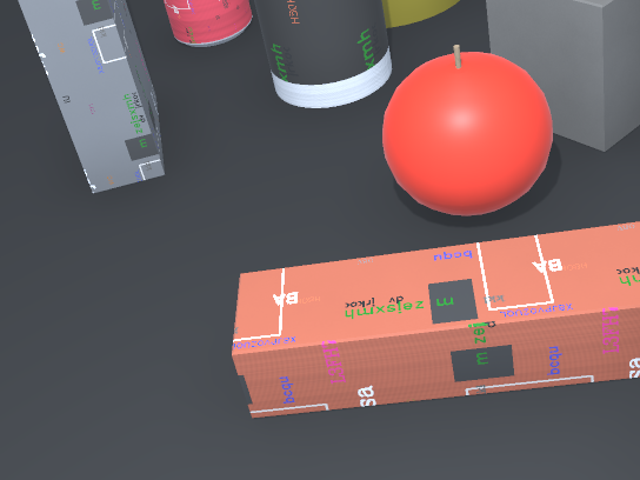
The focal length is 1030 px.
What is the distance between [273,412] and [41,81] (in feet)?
1.157

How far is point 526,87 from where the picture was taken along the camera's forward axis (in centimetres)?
43.8

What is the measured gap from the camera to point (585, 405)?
37.6cm

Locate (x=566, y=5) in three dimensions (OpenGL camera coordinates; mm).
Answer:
(109, 104, -458)

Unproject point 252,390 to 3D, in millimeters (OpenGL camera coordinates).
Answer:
(-26, -57, -388)

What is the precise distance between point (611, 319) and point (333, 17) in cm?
24.2

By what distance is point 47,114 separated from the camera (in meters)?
0.622

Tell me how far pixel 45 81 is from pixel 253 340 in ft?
1.139

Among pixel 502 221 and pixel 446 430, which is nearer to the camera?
pixel 446 430

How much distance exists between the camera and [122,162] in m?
0.534

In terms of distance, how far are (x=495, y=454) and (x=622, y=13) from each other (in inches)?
8.20

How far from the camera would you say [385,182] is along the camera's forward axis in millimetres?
503

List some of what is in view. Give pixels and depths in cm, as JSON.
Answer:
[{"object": "box", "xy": [592, 25], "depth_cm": 45.3}]

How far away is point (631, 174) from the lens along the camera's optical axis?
1.556 feet

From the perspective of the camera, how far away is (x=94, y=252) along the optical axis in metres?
0.502

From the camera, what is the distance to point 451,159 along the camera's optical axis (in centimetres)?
43.0
